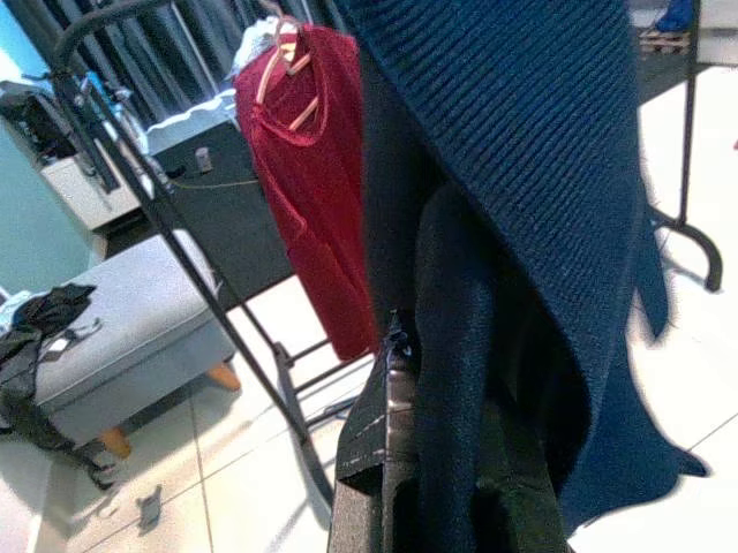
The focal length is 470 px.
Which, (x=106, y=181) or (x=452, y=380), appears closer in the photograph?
(x=452, y=380)

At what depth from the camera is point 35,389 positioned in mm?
1004

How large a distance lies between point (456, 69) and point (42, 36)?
638mm

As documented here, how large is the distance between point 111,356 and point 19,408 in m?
0.194

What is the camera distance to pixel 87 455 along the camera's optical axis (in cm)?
112.6

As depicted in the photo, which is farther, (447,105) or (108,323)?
(108,323)

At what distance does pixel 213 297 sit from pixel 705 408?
35.77 inches

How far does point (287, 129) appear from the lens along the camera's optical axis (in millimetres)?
572

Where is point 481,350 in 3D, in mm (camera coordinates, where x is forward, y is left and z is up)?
(61, -14, -10)

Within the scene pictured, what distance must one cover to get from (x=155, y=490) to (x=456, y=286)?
133.5cm

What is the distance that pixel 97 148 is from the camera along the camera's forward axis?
1.956 feet

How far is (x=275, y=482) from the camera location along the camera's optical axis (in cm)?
106.7

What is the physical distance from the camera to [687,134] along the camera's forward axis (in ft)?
3.147

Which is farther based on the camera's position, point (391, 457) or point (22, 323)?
point (22, 323)

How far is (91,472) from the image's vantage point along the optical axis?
3.710 ft

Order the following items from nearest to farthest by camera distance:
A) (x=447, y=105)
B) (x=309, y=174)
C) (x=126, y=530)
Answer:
(x=447, y=105), (x=309, y=174), (x=126, y=530)

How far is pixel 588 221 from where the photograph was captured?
69mm

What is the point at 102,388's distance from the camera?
3.508ft

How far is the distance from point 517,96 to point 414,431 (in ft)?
0.158

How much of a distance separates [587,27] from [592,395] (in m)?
0.055

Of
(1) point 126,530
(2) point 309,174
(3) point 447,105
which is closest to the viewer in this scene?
(3) point 447,105

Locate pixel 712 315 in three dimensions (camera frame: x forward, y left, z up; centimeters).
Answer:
(101.9, -73.5, -8.4)

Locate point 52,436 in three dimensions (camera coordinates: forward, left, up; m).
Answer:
(1.023, 0.705, -0.350)
